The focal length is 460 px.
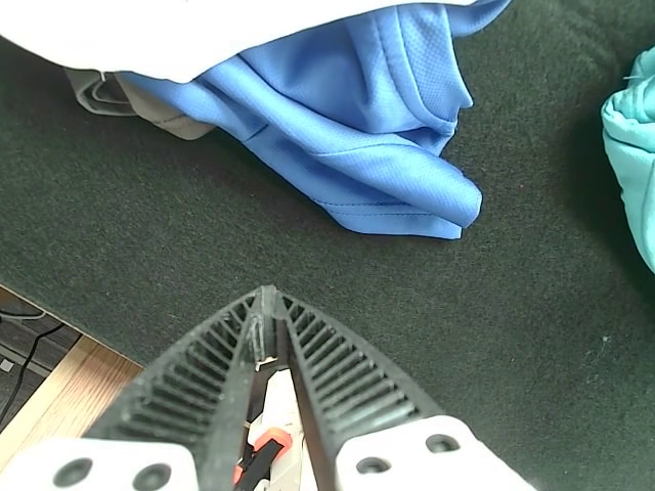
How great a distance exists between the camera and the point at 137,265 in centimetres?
27.7

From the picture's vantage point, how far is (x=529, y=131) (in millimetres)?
269

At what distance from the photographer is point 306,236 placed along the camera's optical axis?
0.275 metres

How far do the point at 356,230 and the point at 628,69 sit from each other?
6.77 inches

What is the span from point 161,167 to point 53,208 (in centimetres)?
7.0

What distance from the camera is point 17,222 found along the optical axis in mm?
272

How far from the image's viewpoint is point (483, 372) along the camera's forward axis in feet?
1.013

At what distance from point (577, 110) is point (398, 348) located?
17.6 centimetres

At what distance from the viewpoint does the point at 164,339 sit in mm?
290

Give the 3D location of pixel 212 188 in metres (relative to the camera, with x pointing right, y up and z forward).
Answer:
(-0.058, 0.028, 0.261)

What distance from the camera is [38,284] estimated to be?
284 millimetres

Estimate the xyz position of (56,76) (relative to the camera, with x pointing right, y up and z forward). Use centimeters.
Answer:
(-13.8, 8.7, 24.9)

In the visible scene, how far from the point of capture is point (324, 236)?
0.278 m

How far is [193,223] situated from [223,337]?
0.171m
